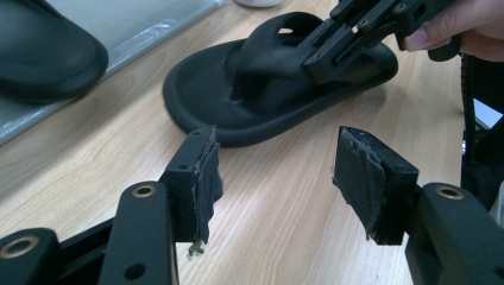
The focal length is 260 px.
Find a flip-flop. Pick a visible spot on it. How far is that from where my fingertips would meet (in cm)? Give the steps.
Where the fingertips would meet: at (275, 147), depth ≈ 11.2 cm
Flip-flop: at (240, 87), depth ≈ 21.5 cm
Forward = object depth - fingertip depth = 21.5 - 11.2 = 10.3 cm
Right of the fingertips ≈ -1.9 cm
Down from the fingertips ≈ -4.8 cm
Total distance = √(forward² + right² + down²) = √(10.3² + (-1.9)² + (-4.8)²) = 11.5 cm
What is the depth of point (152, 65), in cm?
27.6
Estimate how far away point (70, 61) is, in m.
0.21
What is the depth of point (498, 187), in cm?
26.9
